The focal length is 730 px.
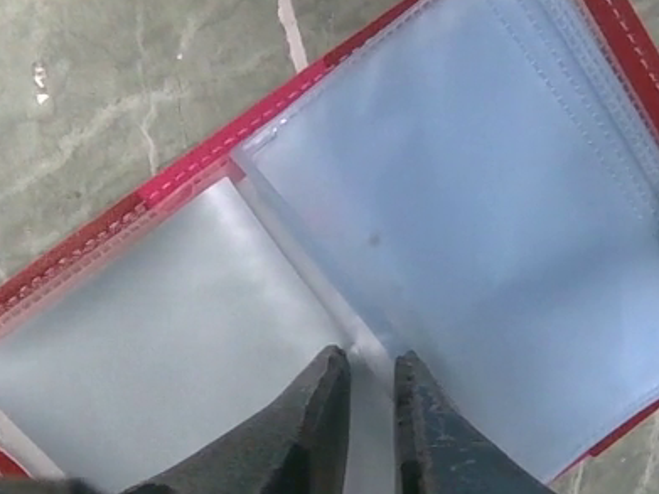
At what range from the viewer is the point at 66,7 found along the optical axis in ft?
0.467

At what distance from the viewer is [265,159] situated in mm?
145

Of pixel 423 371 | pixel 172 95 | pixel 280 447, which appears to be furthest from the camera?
pixel 172 95

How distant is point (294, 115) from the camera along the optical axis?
0.143 meters

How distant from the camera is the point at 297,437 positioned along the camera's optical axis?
0.313 feet

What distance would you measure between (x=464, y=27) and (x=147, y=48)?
0.061 m

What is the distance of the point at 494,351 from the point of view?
14.8 cm

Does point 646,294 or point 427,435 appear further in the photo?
point 646,294

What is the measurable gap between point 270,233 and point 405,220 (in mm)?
27

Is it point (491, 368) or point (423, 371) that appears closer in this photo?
point (423, 371)

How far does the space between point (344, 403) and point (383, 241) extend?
0.033m

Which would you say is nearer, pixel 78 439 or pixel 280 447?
pixel 280 447

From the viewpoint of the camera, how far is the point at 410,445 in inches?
3.65

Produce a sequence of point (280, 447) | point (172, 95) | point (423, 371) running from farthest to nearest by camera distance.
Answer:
point (172, 95) → point (423, 371) → point (280, 447)

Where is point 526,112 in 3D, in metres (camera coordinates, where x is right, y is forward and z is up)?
(0.039, 0.142, 0.027)

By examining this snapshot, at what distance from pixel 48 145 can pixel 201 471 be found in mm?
85

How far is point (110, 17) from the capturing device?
14.3cm

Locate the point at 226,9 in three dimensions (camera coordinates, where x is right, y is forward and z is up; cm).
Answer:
(-1.9, 14.4, 4.5)

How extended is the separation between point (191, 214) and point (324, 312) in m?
0.033

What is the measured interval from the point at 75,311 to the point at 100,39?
0.052 metres

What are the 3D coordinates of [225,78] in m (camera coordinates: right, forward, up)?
(-0.020, 0.146, 0.033)

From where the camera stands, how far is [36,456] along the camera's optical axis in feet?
0.496

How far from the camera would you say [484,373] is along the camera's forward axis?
14.9 centimetres
